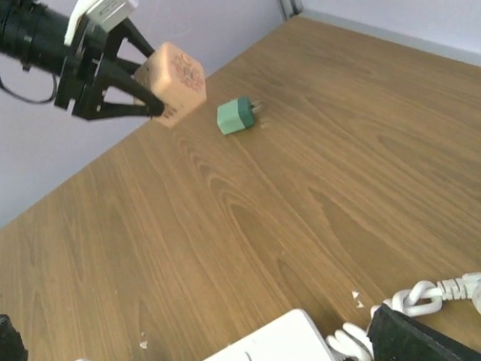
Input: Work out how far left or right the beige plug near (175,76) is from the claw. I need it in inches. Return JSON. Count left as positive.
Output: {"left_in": 0.8}
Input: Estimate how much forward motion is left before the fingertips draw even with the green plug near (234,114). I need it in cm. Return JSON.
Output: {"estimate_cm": 41.9}
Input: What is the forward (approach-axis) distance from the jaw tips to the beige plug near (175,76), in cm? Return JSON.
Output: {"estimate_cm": 30.9}
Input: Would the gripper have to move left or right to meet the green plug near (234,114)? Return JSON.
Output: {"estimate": "right"}
